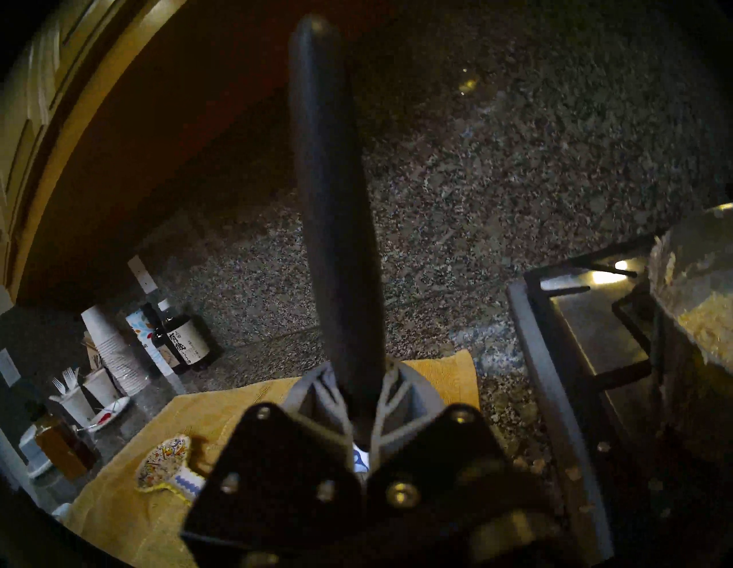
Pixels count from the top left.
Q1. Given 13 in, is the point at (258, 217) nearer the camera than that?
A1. nope

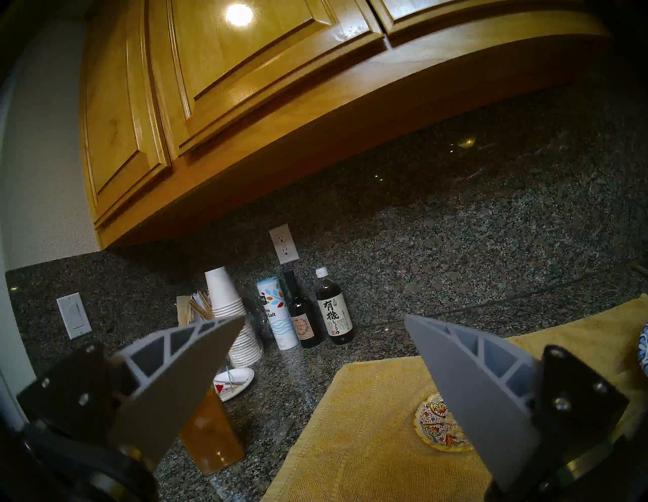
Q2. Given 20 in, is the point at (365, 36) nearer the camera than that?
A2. yep

